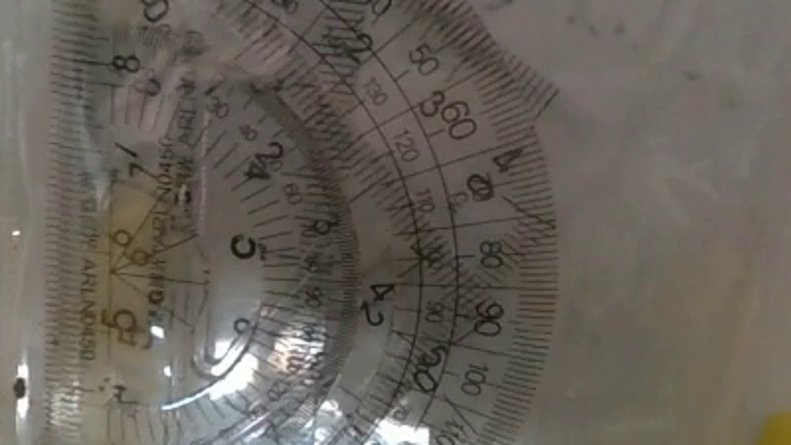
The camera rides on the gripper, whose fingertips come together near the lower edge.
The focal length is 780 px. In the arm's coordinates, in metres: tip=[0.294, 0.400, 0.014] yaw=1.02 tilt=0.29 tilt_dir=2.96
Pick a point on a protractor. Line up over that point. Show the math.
Protractor: at (333, 262)
Going straight down, the gripper lands at: (376, 430)
Offset right in the image ≈ -0.005 m
Offset up in the image ≈ 0.022 m
Image right, in the arm's axes = (cos(yaw), sin(yaw)) = (cos(1.02), sin(1.02)) = (0.523, 0.852)
Image up, in the arm's axes = (-sin(yaw), cos(yaw)) = (-0.852, 0.523)
Move = offset right × image right + offset up × image up = -0.005 × (0.523, 0.852) + 0.022 × (-0.852, 0.523) = (-0.021, 0.007) m
Goal = tip + move = (0.294, 0.400) + (-0.021, 0.007) = (0.273, 0.407) m
Distance to move = √((-0.021)² + 0.007²) = 0.022 m
Lined up to begin with (within 0.02 m)? 0.022 ≥ 0.02, so no
